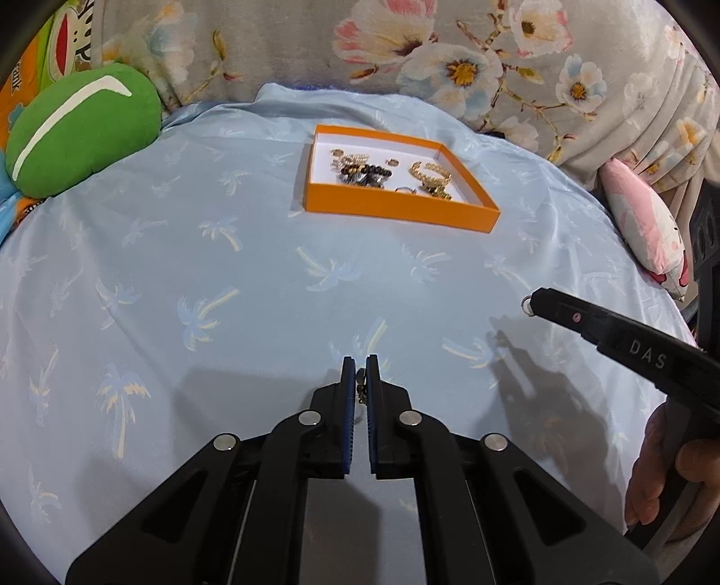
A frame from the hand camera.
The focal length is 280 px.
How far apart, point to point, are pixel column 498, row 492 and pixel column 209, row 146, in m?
The 3D distance between pixel column 498, row 492 and pixel column 209, row 146 comes to 0.442 metres.
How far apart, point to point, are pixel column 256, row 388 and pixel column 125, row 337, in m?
The 3D distance between pixel column 256, row 388 and pixel column 125, row 337 comes to 0.100 metres.
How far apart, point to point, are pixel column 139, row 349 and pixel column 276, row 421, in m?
The 3D distance between pixel column 139, row 349 and pixel column 276, row 421 comes to 0.099 metres.
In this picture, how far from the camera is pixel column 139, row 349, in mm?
The distance between the lens and pixel column 139, row 349 is 129 millimetres.
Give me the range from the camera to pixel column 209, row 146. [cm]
Along the camera's viewing axis, pixel column 209, row 146 is 31.1 centimetres out.
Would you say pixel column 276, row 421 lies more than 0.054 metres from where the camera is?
Yes
